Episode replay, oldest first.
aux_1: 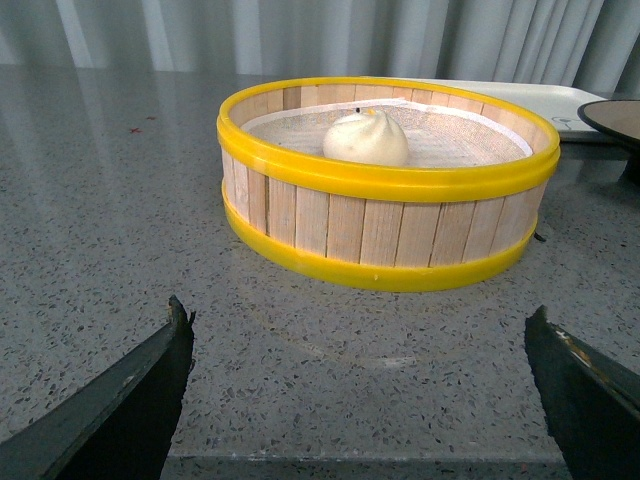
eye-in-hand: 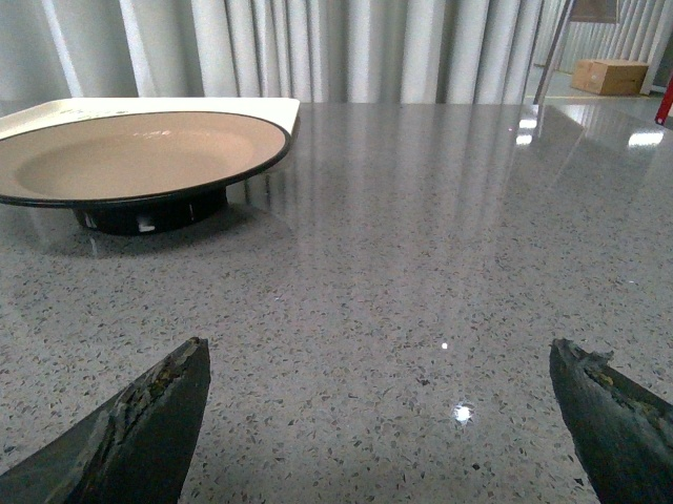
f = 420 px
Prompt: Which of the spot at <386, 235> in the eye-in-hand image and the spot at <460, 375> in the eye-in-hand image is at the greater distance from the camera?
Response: The spot at <386, 235> in the eye-in-hand image

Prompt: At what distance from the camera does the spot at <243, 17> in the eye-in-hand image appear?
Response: Around 0.65 m

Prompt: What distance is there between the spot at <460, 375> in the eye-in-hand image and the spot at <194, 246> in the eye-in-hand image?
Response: Around 0.19 m

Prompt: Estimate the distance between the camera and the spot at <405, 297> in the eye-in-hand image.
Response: Around 0.23 m

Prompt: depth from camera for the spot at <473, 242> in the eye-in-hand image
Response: Around 0.29 m

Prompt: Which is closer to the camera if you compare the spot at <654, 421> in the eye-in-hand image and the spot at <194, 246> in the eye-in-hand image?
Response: The spot at <654, 421> in the eye-in-hand image

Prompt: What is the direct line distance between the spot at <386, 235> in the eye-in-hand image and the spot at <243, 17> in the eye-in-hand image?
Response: Around 0.54 m

